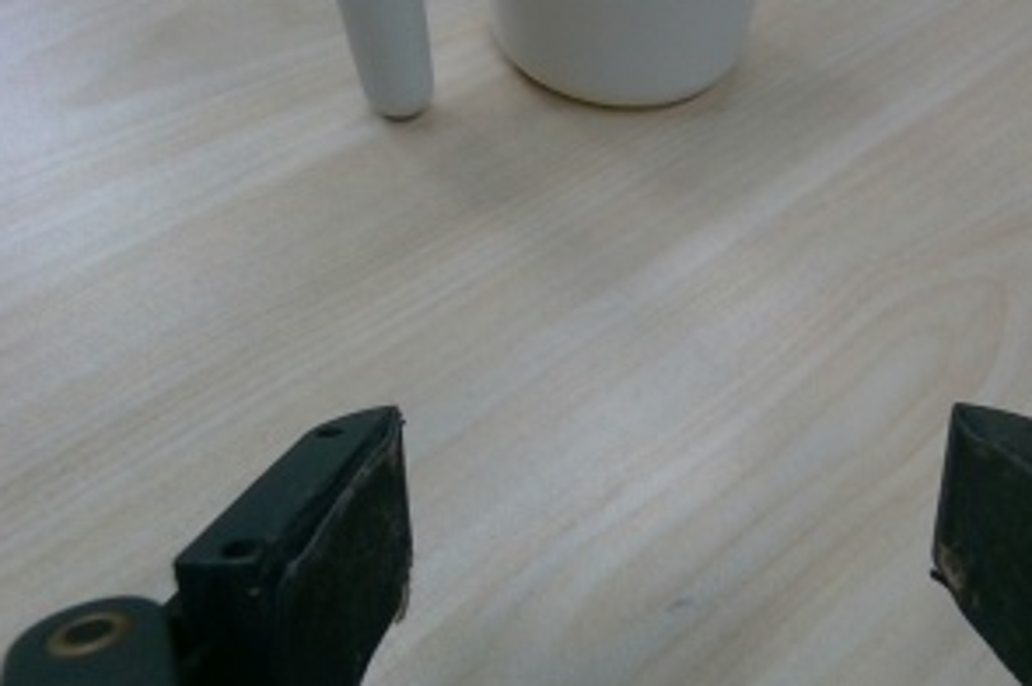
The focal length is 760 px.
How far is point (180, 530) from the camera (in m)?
0.130
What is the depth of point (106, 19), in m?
0.203
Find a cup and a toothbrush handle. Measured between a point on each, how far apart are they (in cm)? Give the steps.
Cup: pixel (624, 29), depth ≈ 17.9 cm
Toothbrush handle: pixel (386, 43), depth ≈ 17.0 cm
Offset in the image plane ≈ 5.4 cm
Depth offset = 17.9 - 17.0 = 0.9 cm
Distance = √(offset in the image plane² + depth offset²) = √(5.4² + 0.9²) = 5.5 cm
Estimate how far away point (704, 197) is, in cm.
18.5
